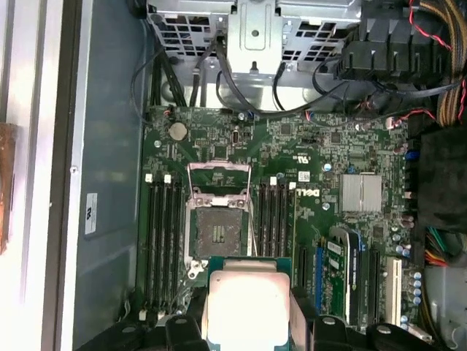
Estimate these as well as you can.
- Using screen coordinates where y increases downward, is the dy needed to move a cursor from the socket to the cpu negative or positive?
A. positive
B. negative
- A
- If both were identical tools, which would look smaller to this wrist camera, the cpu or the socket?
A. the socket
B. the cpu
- A
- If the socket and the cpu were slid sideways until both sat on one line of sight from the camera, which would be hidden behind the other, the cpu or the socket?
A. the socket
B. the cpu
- A
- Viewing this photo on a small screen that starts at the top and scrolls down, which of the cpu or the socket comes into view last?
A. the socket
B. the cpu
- B
